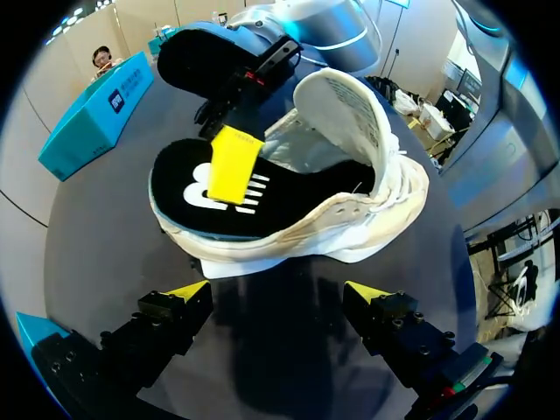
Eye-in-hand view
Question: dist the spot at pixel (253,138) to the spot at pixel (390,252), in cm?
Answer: Approx. 19.9 cm.

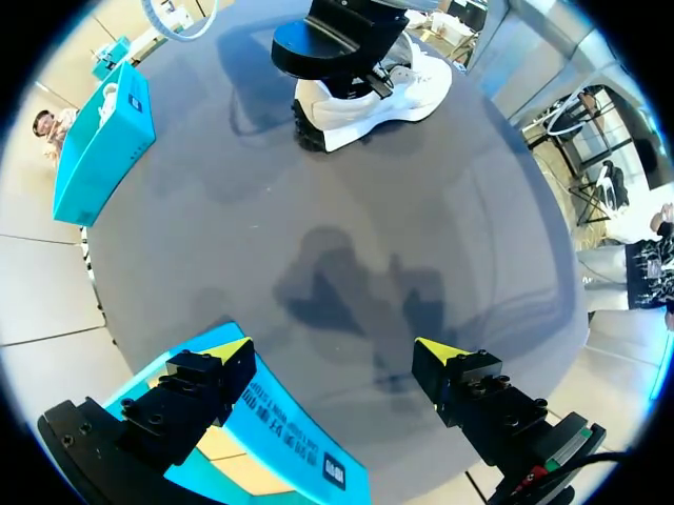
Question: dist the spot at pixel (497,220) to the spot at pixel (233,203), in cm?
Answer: Approx. 41.2 cm.

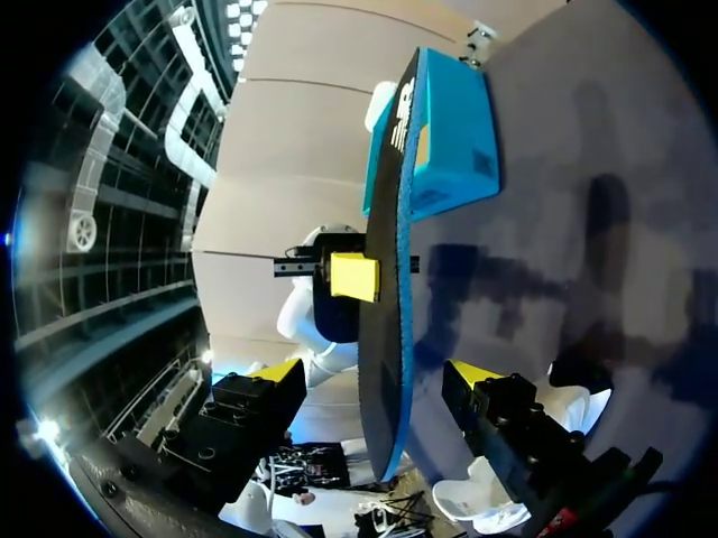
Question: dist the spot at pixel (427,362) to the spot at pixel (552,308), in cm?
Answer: Approx. 33.2 cm.

